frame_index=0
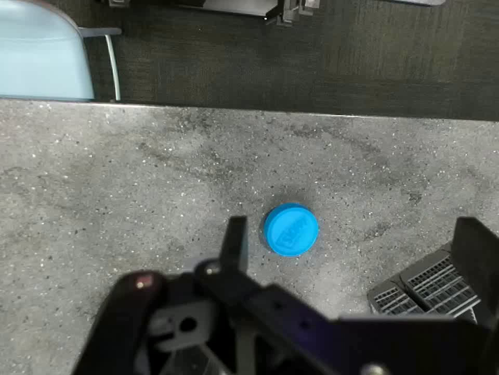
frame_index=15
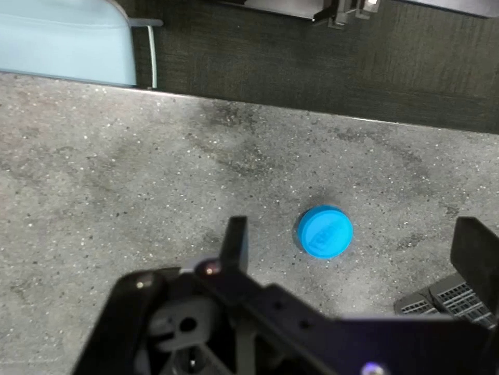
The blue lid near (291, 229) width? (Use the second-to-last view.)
about 7.4 cm
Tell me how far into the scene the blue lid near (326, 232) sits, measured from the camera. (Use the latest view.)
about 51.6 cm
